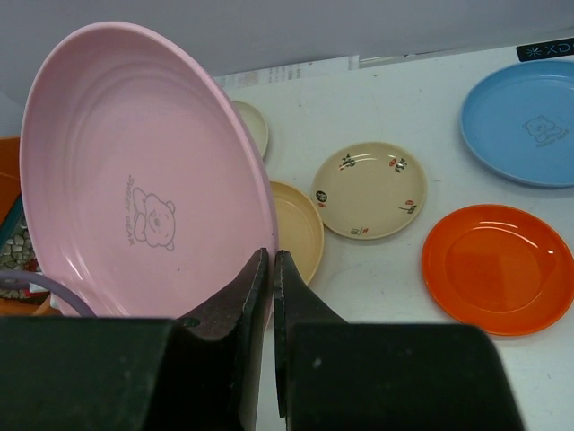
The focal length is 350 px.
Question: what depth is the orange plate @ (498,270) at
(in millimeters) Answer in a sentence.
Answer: From the lens, the orange plate @ (498,270) is about 389 mm away.

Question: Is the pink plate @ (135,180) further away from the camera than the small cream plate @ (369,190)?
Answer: Nope.

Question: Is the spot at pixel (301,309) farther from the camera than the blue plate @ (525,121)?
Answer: Nope.

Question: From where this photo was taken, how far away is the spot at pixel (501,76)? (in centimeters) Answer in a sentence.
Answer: In this image, the depth of the spot at pixel (501,76) is roughly 49.0 cm.

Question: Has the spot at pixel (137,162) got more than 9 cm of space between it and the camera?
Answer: Yep.

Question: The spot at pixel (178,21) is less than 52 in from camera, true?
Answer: Yep.

